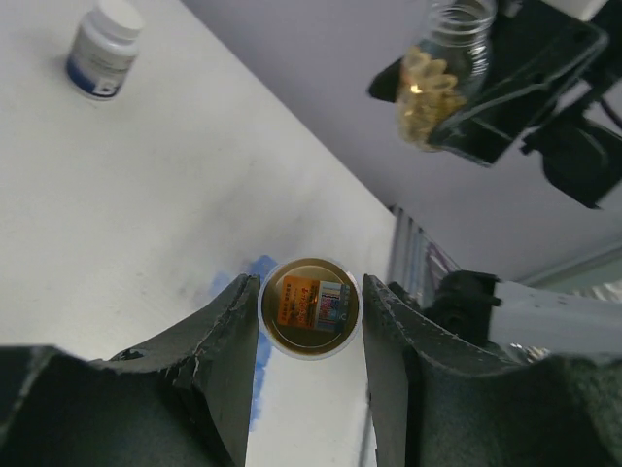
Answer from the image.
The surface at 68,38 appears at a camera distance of 394 millimetres.
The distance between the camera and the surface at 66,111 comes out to 351 millimetres.
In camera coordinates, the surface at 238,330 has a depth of 103 millimetres.
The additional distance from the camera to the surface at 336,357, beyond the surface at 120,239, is 104 millimetres.
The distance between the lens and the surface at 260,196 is 478 millimetres.
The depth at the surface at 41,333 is 255 millimetres.
